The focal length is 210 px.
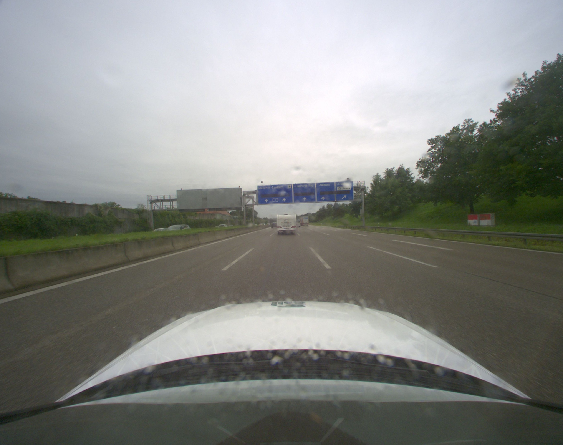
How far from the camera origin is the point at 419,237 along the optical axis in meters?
18.1

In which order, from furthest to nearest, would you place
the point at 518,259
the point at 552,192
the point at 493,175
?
the point at 493,175
the point at 552,192
the point at 518,259

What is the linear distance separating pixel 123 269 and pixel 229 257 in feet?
12.5

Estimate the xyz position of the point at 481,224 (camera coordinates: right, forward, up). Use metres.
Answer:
(19.35, 20.83, -0.34)

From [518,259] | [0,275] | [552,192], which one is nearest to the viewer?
[0,275]

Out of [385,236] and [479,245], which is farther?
[385,236]

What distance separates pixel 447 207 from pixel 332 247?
3665 centimetres

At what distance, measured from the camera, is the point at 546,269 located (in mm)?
6365

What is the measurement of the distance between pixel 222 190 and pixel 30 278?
50.2 meters

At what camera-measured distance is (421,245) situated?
42.2ft

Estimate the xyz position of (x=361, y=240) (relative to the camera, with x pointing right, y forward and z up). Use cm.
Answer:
(601, 1676, -152)

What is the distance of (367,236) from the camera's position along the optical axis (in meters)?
20.4

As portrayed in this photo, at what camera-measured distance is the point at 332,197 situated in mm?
40676

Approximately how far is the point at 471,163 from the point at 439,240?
54.8ft

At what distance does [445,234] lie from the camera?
58.0 ft

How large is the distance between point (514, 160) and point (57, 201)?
58319 mm

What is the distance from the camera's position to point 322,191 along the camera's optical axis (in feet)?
134

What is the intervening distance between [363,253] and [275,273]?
17.6ft

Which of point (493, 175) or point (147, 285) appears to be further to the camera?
point (493, 175)

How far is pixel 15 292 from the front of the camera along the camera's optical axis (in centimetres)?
487

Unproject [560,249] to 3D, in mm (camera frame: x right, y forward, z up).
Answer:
(12492, 9550, -1284)

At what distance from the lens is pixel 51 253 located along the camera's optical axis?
594 centimetres
